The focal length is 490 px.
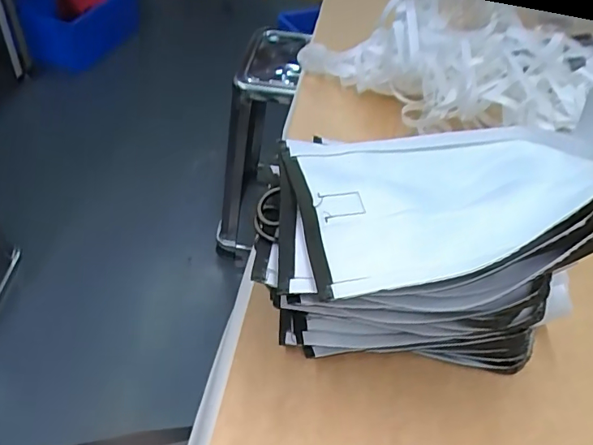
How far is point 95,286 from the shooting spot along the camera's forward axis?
1.414 meters

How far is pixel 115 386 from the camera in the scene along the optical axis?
1357 millimetres

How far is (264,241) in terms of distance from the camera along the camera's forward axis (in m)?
0.304

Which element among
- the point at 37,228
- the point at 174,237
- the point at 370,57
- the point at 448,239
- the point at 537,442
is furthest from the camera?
the point at 37,228

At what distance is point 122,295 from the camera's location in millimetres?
1420

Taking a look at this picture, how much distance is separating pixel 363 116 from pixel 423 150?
27.1cm

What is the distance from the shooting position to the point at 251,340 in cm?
35.3

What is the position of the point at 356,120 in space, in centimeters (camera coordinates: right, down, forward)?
(7.4, -12.5, 61.2)

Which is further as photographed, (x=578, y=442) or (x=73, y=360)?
(x=73, y=360)

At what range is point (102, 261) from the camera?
1403mm

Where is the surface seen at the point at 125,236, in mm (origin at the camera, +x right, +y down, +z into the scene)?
(-490, 41, 1393)

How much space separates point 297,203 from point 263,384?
127 millimetres

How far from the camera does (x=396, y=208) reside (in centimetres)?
28.7

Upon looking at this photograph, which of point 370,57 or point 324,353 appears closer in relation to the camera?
point 324,353

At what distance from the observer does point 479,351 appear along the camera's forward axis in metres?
0.354

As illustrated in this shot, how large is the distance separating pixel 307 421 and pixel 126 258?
46.09 inches

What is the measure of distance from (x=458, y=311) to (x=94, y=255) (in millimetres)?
1307

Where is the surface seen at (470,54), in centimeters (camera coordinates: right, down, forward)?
(18.7, -18.2, 54.1)

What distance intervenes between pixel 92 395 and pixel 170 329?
0.282 metres

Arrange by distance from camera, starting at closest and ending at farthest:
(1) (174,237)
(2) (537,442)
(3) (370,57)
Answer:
1. (2) (537,442)
2. (3) (370,57)
3. (1) (174,237)

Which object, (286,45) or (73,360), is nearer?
(286,45)

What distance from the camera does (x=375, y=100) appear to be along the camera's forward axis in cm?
58.3

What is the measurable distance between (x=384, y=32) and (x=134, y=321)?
1110 mm
